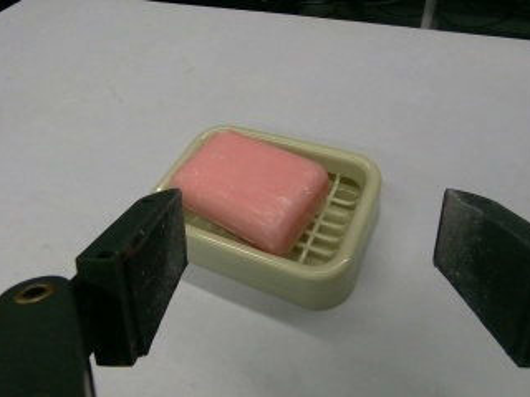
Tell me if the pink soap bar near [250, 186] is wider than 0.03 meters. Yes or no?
yes
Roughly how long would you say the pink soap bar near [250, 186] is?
Estimated 0.076 meters.
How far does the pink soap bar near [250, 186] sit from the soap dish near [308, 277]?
That's roughly 0.055 meters.
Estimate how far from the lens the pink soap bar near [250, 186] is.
The depth is 0.186 meters.
